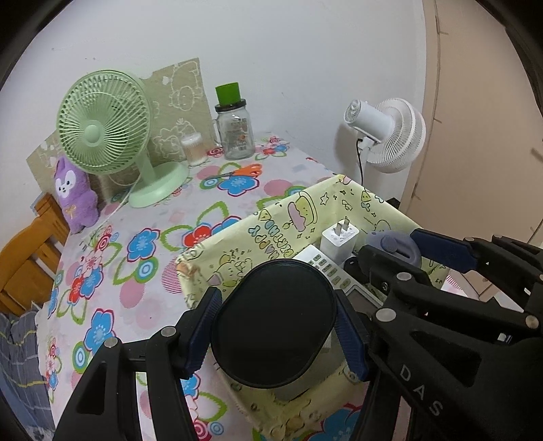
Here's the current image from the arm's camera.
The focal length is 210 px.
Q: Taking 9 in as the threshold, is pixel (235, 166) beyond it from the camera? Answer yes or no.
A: Yes.
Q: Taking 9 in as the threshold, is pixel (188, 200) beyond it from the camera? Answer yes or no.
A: Yes.
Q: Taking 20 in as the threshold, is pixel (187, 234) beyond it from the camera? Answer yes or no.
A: No.
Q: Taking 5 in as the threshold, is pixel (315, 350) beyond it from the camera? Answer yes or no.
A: No.
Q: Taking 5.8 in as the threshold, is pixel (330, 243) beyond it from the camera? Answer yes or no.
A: Yes.
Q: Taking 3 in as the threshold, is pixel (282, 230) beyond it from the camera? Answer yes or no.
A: Yes.
